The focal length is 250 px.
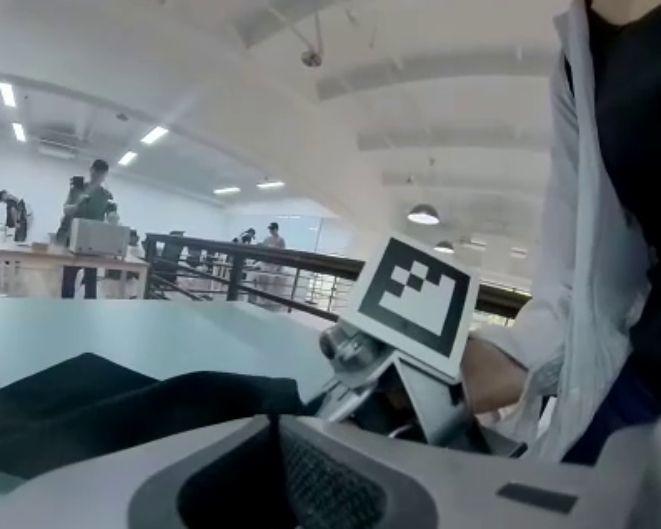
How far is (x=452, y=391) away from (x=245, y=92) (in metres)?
3.517

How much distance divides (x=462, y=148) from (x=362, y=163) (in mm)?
1950

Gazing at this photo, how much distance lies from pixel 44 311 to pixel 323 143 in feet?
14.470

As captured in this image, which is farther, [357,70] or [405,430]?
[357,70]

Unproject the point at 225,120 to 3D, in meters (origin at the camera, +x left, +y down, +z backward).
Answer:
(1.112, -1.692, -2.546)

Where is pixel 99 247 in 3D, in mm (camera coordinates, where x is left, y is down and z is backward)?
(1660, -184, -1356)

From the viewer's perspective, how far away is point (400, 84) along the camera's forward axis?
320.2cm

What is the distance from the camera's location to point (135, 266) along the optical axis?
155.2 cm

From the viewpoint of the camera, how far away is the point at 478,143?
3.955 meters

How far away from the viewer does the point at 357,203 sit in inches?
212.30

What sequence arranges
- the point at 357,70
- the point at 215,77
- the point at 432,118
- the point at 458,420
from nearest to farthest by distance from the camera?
the point at 458,420 < the point at 215,77 < the point at 357,70 < the point at 432,118

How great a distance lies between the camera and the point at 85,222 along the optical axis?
1.253 meters

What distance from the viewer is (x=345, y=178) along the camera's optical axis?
15.911 ft

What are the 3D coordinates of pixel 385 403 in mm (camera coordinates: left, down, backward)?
(-33, 75, -127)

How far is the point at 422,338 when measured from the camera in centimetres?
12.2

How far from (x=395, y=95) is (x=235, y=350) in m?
4.169

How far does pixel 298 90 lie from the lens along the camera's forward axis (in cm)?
342.0

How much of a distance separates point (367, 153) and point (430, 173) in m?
1.330

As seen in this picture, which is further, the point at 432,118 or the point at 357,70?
the point at 432,118

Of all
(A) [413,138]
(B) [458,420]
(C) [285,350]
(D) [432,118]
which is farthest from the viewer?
(A) [413,138]

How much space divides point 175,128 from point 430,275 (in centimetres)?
290.2

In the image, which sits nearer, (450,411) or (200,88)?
(450,411)

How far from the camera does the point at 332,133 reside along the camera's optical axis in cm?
425.4
